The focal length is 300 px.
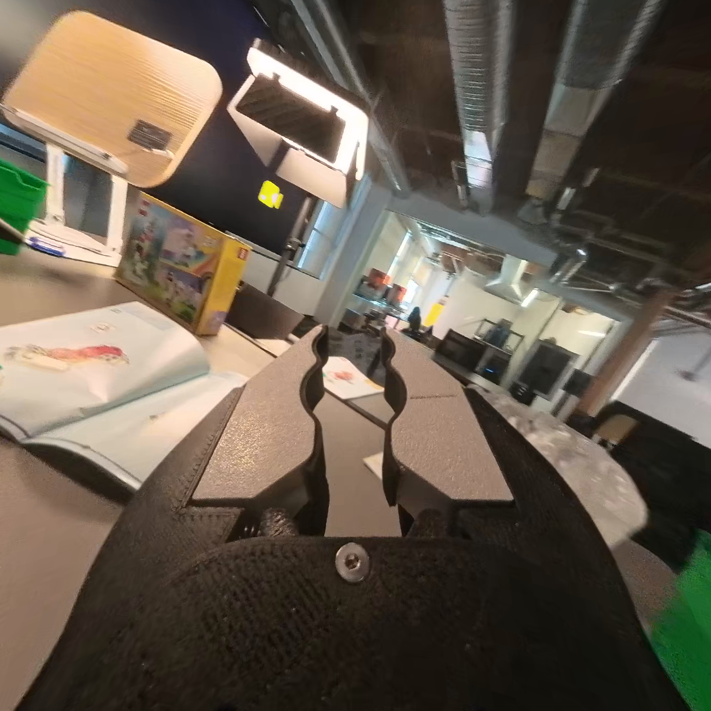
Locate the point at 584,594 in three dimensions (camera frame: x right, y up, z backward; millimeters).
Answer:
(38, -40, -49)

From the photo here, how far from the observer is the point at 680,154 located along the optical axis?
9.303 ft

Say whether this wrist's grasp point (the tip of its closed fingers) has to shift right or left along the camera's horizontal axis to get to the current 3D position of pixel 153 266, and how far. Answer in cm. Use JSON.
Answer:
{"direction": "left", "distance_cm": 29.6}

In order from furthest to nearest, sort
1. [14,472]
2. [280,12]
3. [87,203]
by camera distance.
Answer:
[87,203]
[280,12]
[14,472]

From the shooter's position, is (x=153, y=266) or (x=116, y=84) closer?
(x=153, y=266)

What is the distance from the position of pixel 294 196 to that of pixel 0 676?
7.690 feet

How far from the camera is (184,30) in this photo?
122.4 cm

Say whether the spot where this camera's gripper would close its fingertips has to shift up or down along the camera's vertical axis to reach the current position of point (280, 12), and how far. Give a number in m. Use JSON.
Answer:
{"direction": "up", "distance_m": 1.558}

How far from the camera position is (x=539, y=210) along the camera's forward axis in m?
3.925

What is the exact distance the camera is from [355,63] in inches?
112.12

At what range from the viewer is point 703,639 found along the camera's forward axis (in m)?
0.199

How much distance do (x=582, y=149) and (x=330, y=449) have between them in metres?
4.050

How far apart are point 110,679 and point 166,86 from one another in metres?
0.720

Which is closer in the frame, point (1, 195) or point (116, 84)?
point (1, 195)

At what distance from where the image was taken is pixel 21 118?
1.565ft

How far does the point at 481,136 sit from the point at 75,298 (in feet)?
11.812

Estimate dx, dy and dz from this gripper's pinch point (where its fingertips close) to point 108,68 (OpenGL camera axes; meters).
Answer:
(-0.416, 0.470, -0.350)

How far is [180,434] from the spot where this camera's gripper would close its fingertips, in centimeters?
15.6

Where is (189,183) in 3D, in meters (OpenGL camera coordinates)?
(-0.841, 0.869, -1.507)

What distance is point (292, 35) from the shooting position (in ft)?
4.792

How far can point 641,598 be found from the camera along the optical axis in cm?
30.6

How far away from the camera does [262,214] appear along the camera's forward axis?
6.355 feet

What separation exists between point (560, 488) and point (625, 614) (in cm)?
2.2

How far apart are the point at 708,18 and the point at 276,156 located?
126.28 inches

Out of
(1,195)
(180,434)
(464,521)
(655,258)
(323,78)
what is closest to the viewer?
(464,521)

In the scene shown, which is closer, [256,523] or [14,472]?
[256,523]

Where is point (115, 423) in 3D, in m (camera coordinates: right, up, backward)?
(-0.162, -0.046, -0.201)
